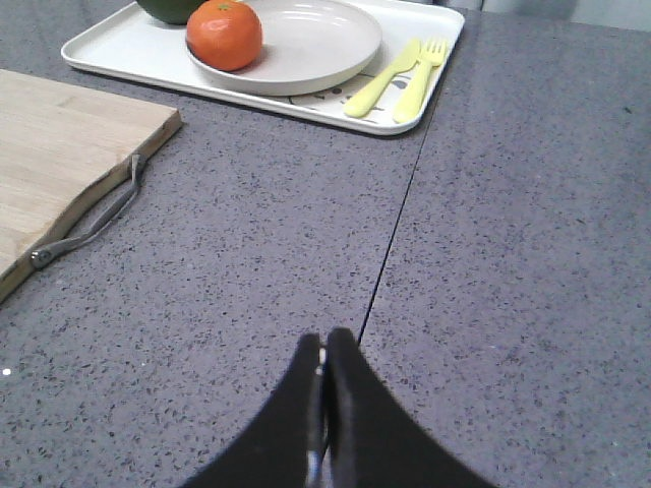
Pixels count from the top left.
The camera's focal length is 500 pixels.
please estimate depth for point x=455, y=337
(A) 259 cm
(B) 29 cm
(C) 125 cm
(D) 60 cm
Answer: B
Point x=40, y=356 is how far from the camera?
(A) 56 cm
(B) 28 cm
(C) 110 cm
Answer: B
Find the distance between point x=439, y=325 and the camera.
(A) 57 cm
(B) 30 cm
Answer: B
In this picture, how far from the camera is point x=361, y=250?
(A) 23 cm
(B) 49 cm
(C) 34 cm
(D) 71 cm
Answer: C
